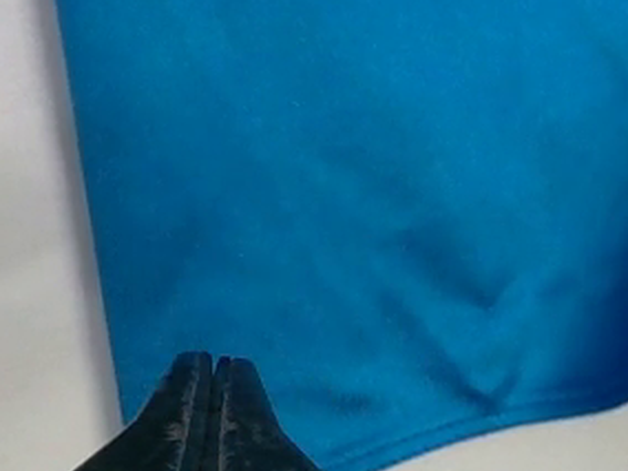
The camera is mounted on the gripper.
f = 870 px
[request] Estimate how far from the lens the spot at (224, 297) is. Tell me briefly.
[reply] The camera is 20.8 cm from the spot at (224, 297).
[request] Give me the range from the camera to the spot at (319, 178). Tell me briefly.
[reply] That's 21.1 cm.
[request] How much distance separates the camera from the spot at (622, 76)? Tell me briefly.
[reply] Somewhere near 24.7 cm.
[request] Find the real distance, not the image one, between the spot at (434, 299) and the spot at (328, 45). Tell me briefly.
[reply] About 7.7 cm.
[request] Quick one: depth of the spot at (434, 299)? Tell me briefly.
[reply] That's 23.9 cm.
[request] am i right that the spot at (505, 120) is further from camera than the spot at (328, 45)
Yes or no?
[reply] Yes
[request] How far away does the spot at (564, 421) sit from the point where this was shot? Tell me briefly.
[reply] Its depth is about 27.9 cm.
